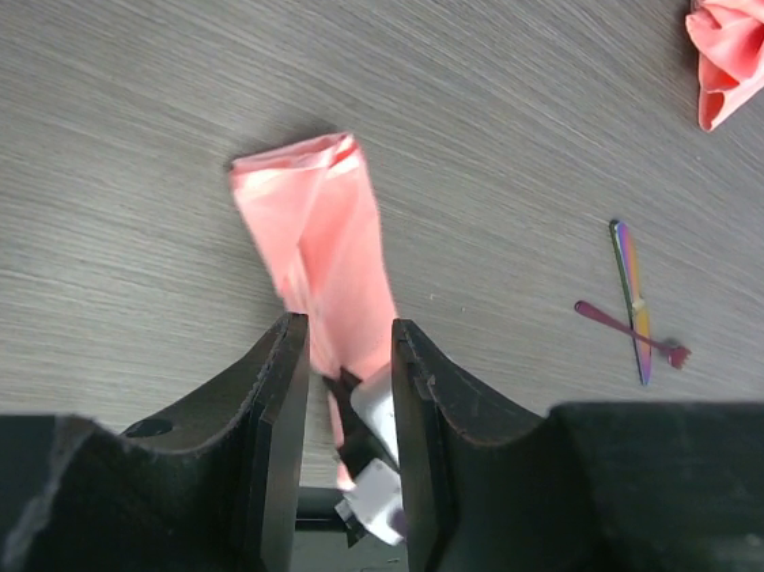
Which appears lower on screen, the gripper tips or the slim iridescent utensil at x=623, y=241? the gripper tips
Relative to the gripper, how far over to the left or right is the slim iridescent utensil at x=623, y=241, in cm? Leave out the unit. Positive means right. 23.7
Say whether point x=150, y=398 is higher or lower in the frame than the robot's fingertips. lower
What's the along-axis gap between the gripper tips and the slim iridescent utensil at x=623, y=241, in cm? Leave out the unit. 22.7
